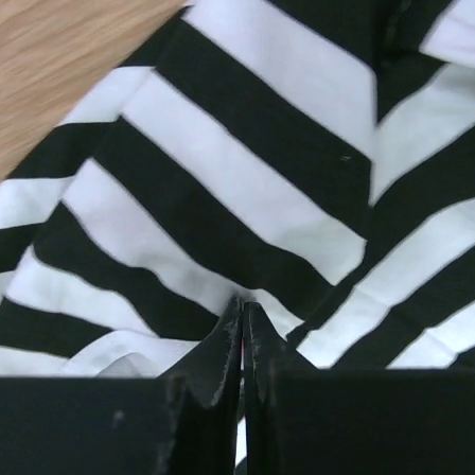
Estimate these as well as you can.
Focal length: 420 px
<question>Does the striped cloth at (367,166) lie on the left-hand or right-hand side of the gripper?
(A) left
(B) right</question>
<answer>(B) right</answer>
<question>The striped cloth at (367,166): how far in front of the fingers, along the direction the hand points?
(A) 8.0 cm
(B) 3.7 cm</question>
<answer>(B) 3.7 cm</answer>
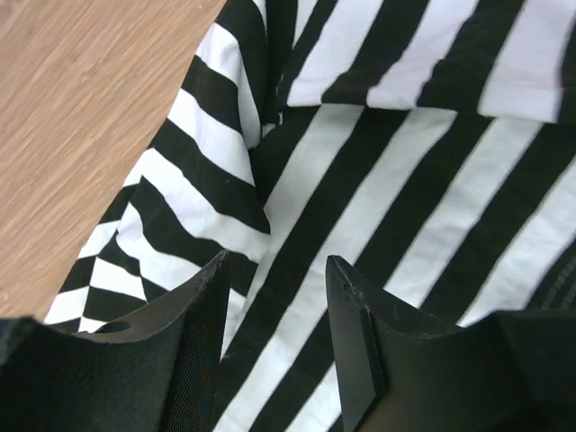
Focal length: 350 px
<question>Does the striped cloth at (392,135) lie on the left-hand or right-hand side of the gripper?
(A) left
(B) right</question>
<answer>(B) right</answer>
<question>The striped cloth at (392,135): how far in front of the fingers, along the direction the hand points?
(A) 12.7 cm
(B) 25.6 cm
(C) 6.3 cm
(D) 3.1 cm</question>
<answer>(C) 6.3 cm</answer>
